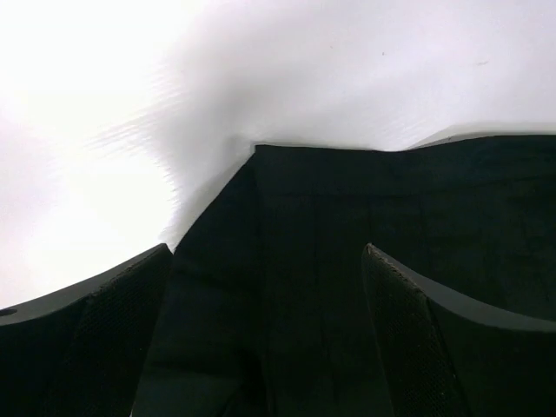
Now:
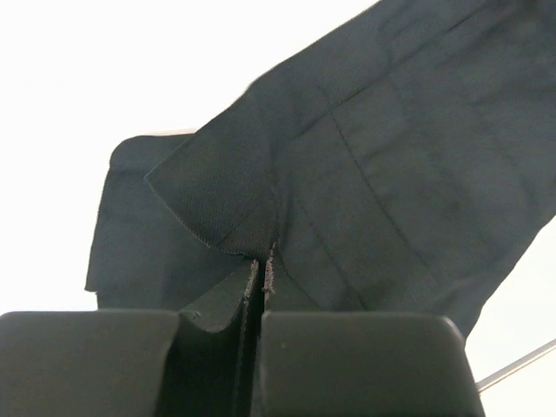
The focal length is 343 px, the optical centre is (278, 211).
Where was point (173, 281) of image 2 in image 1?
out of view
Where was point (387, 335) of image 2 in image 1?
on the gripper
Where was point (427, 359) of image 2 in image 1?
on the gripper
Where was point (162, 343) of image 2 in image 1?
on the gripper
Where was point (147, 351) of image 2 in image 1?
on the gripper
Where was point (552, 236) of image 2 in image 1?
out of view
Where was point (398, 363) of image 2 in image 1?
on the gripper
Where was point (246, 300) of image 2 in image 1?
on the gripper
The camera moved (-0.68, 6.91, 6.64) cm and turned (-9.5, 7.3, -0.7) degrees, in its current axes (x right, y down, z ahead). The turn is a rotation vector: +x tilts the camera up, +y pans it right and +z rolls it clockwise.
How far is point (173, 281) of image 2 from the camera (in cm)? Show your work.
In image 1: out of view, so can't triangulate
Depth ≈ 17.7 cm
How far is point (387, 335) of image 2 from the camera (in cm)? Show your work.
In image 1: it moves with the camera, so can't triangulate
Depth ≈ 3.3 cm
